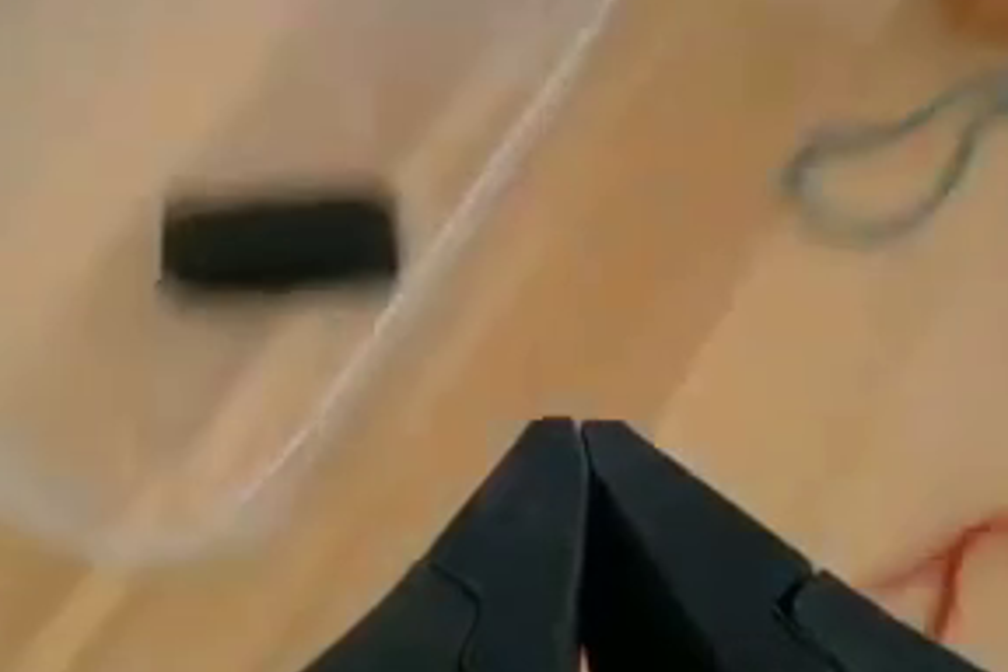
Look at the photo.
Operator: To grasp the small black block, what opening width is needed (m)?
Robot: 0.027
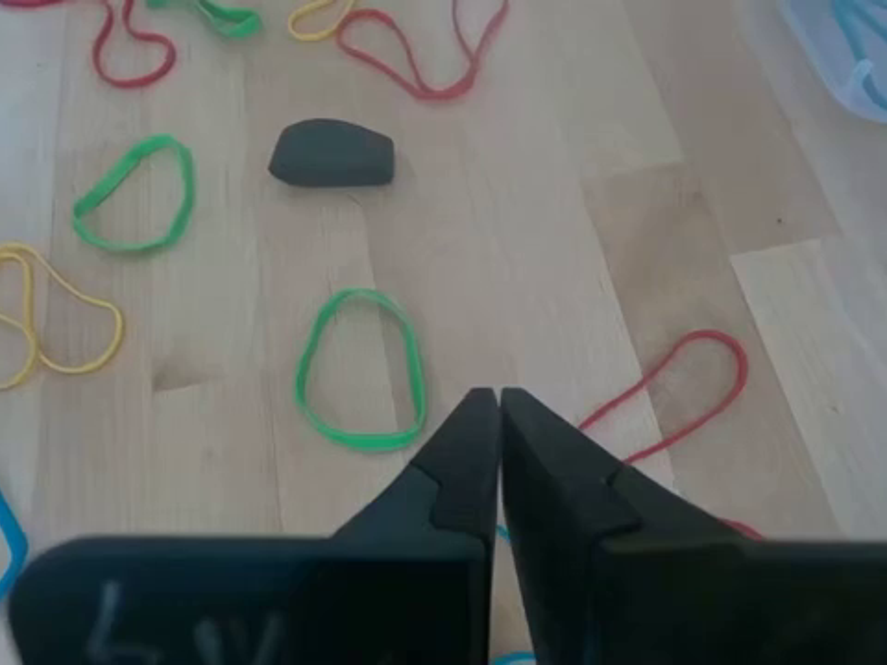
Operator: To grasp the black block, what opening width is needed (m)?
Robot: 0.028
